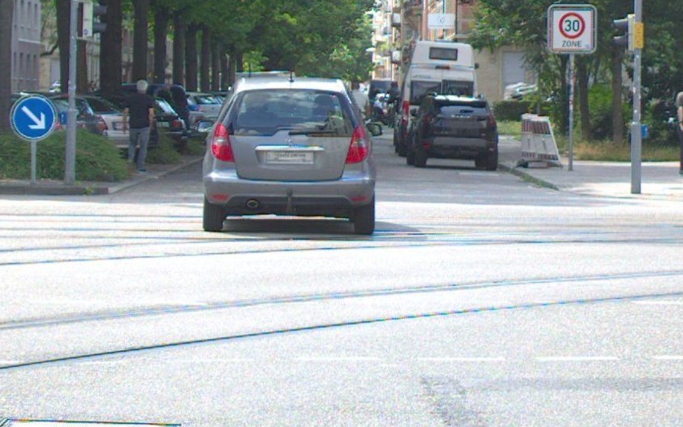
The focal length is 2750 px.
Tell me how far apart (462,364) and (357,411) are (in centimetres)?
225

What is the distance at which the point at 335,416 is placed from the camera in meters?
12.6

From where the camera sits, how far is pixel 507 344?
16.2 meters

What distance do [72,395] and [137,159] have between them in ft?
110

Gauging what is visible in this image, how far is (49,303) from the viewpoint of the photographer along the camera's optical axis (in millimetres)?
18061

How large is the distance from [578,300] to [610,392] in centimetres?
530

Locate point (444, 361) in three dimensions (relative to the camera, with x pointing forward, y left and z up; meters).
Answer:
(15.19, -0.57, -0.81)

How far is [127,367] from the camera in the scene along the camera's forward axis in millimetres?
14527

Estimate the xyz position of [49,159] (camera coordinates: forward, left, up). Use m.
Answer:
(46.06, 4.90, 0.90)

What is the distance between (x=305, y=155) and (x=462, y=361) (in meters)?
12.0

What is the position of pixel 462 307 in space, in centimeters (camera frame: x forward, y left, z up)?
(1863, -82, -63)

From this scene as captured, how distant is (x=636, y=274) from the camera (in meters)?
22.2

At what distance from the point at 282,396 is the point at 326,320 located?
4185 mm

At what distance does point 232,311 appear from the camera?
18011mm

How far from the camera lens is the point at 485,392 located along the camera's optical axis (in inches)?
543

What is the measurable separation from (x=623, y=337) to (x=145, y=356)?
3.28 m

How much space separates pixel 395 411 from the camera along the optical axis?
12.9 meters

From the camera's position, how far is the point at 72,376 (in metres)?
13.9
